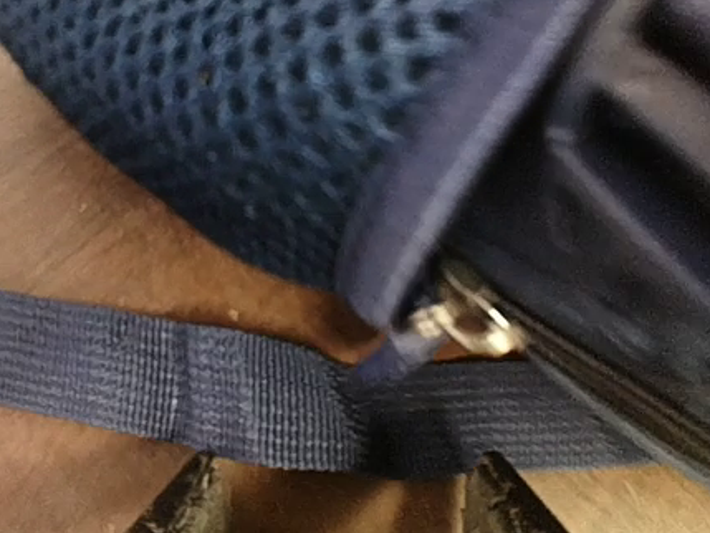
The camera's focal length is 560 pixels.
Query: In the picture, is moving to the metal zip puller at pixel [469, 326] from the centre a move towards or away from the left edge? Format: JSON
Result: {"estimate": "away from"}
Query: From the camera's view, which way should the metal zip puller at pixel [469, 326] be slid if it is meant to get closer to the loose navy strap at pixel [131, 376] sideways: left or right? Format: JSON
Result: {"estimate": "left"}
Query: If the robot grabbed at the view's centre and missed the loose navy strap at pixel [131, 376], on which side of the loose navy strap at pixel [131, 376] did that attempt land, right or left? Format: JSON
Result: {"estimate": "right"}
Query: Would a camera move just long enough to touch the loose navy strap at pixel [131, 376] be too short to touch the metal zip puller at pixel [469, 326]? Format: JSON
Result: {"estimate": "no"}
